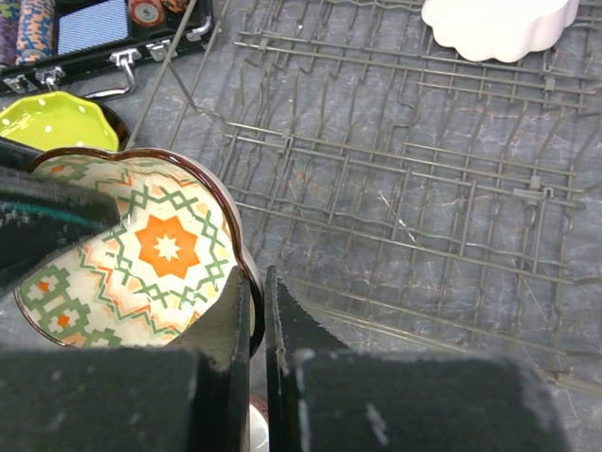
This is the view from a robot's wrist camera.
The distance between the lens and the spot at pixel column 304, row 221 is 39.6cm.
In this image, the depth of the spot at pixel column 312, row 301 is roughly 37.1cm.
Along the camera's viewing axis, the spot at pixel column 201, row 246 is 16.2cm out.
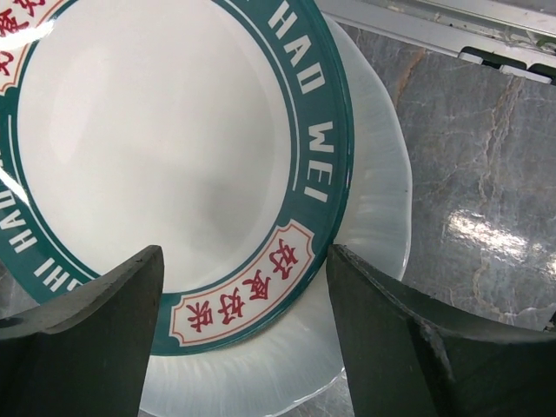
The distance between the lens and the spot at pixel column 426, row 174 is 17.7cm.
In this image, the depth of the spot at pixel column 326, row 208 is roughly 15.1cm.
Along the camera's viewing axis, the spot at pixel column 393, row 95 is 18.0cm out.
